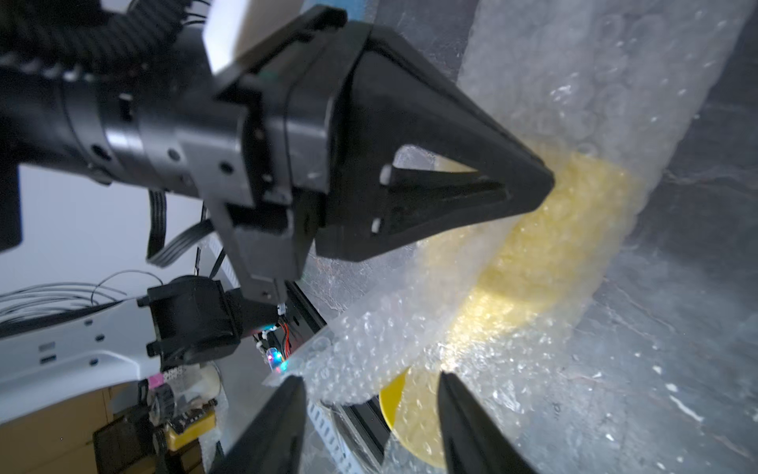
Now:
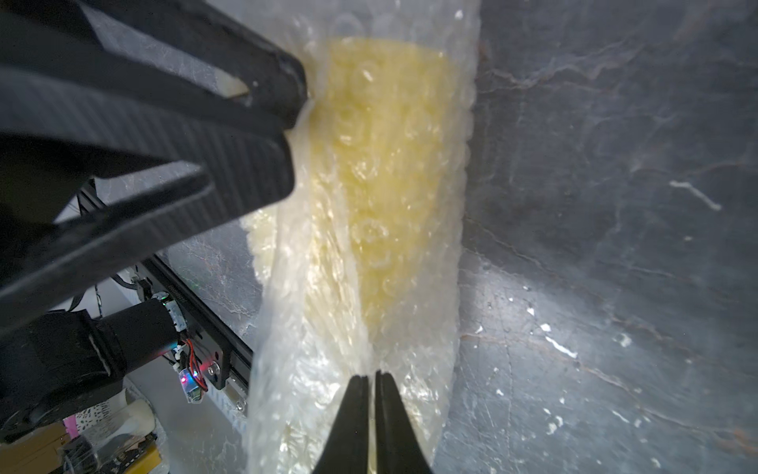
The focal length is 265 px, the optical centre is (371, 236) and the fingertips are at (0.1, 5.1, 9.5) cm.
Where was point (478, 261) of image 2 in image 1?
[607, 315]
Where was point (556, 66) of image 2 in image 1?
[717, 172]
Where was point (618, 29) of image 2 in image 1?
out of view
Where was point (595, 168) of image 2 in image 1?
[747, 261]
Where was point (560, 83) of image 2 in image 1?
[720, 186]
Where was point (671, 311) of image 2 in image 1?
out of view
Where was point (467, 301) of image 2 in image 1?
[590, 347]
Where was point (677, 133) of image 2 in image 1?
out of view
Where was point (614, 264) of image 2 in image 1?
[755, 346]
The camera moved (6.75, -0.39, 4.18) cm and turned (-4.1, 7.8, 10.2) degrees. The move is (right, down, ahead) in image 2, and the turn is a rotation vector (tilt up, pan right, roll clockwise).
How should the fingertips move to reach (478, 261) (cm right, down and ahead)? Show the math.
Match in image 1: (607, 315)
Lens distortion: small
Without the rotation = (607, 315) rotated by (4.1, -7.8, -10.2) degrees = (554, 253)
Shift in x = 554 - 478 = 76 px
Pixels from centre = 554 - 371 = 183 px
Depth = (focal length * move right - pixels from centre * move ahead) / shift = (265 * 6.75 - 183 * 4.18) / 76 = (1788.75 - 764.94) / 76 = 1023.81 / 76 = 13.5 cm
Right of the camera = (x - centre x) * depth / focal length = (478 - 371) * 13.5 / 265 = 5.5 cm
Down from the camera = (y - centre y) * depth / focal length = (261 - 236) * 13.5 / 265 = 1.3 cm
Offset = (right, down, depth) - fingertips = (5.5, 1.3, 13.5) - (0.1, 5.1, 9.5) = (5.4, -3.8, 4.0) cm
Between the fingers? no
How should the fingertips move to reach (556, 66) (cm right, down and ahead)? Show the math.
Match in image 1: (717, 172)
Lens distortion: small
Without the rotation = (717, 172) rotated by (4.1, -7.8, -10.2) degrees = (625, 112)
Shift in x = 625 - 556 = 69 px
Pixels from centre = 625 - 371 = 254 px
Depth = (focal length * move right - pixels from centre * move ahead) / shift = (265 * 6.75 - 254 * 4.18) / 69 = (1788.75 - 1061.72) / 69 = 727.03 / 69 = 10.5 cm
Right of the camera ~ 7.3 cm
Down from the camera ~ -6.3 cm
Offset = (right, down, depth) - fingertips = (7.3, -6.3, 10.5) - (0.1, 5.1, 9.5) = (7.2, -11.4, 1.0) cm
Between the fingers? no
